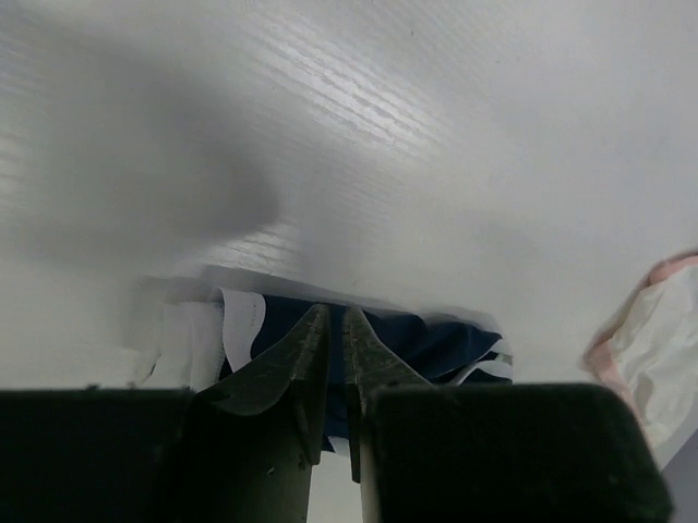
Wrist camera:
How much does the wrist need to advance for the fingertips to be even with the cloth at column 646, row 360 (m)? 0.080 m.
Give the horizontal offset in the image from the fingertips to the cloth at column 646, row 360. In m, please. Right 0.253 m.
